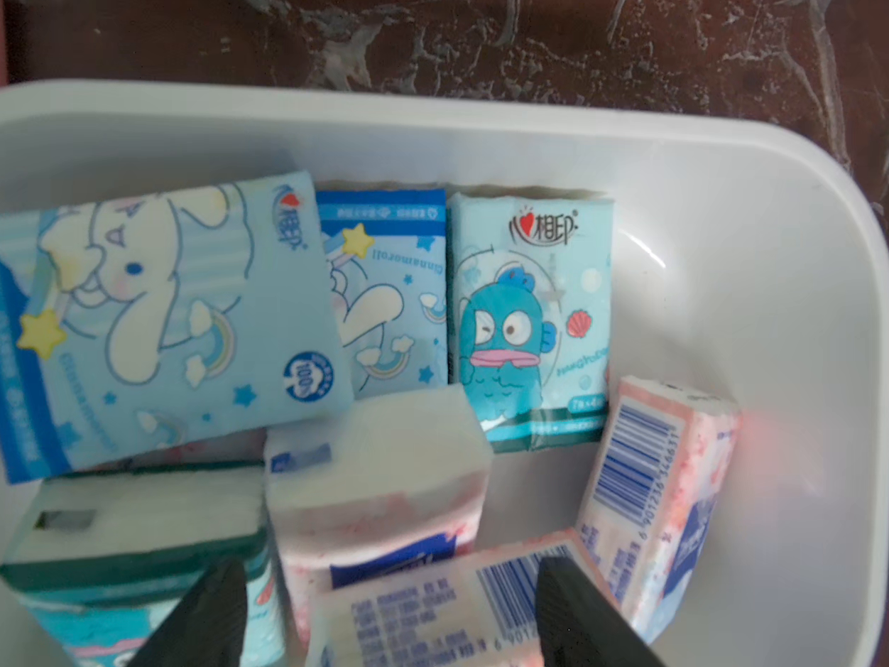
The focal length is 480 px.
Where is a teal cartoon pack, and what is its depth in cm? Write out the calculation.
Pixel: (152, 320)
Edges: (129, 198), (176, 445)
Apparent size = √((176 - 129)² + (445 - 198)²) = 251 px
True size ≈ 5.0 cm
Distance from the camera = focal length · true size / apparent size = 480 · 5.0 / 251 = 9.6 cm
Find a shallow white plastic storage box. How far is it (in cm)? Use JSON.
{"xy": [753, 272], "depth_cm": 15.0}
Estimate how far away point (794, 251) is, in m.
0.137
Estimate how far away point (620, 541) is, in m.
0.139
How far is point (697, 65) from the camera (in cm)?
18.6
